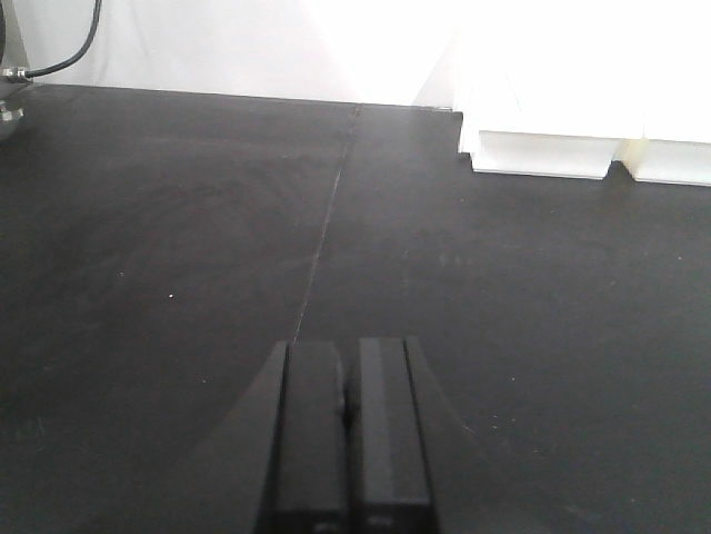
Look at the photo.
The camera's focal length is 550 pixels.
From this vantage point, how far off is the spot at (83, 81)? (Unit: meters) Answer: 0.777 m
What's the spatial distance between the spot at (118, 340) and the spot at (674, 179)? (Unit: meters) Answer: 0.522 m
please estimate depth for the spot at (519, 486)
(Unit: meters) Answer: 0.270 m
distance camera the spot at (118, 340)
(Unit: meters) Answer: 0.341 m
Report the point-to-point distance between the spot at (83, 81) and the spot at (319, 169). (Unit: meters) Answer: 0.432 m
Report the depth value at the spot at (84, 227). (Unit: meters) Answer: 0.454 m
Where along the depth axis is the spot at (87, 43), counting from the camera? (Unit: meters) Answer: 0.710 m
